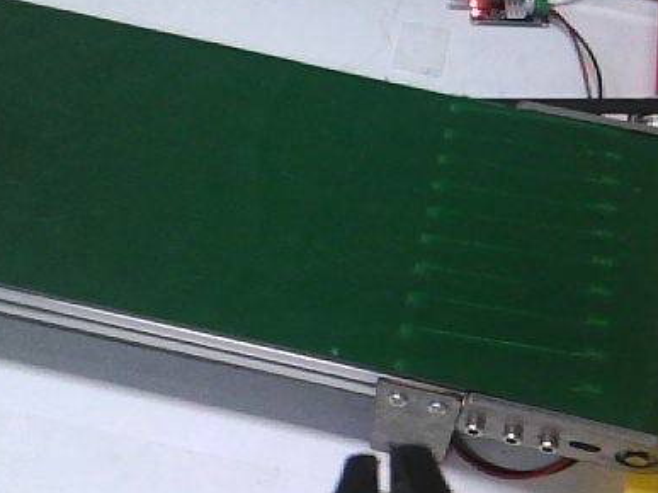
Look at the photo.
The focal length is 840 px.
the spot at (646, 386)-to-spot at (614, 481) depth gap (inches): 2.0
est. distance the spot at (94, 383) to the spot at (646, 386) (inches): 9.4
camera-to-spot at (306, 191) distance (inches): 14.1
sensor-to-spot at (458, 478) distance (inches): 14.2
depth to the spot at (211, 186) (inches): 14.1
